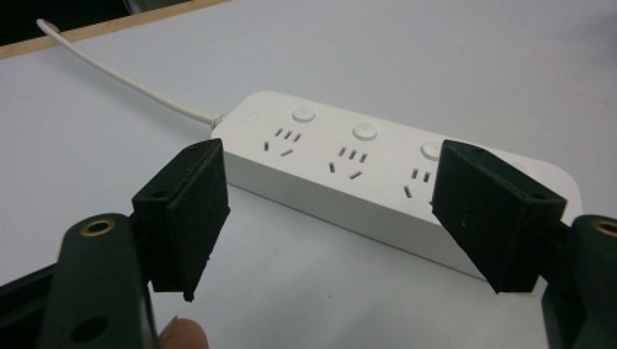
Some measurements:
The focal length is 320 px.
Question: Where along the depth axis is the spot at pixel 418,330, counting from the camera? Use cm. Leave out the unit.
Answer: 14.6

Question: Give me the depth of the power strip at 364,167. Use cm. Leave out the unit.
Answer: 17.6

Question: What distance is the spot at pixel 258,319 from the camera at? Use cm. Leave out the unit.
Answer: 15.1

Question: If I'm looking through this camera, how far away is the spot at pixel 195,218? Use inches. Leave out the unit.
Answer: 3.2

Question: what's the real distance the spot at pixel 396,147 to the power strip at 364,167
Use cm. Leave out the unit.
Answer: 2.6

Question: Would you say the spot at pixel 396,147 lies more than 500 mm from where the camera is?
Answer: no

